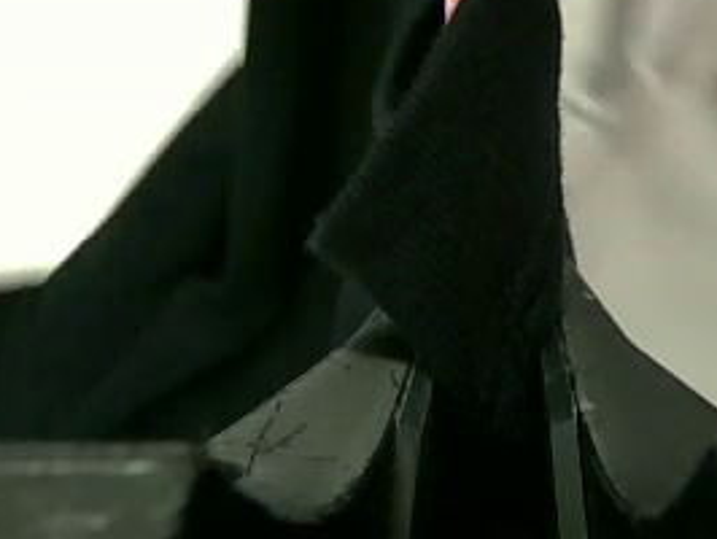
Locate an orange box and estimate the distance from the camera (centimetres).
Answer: Not in the image
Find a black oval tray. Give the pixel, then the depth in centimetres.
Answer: Not in frame
Give the pixel coordinates of any black fabric.
Answer: (462, 160)
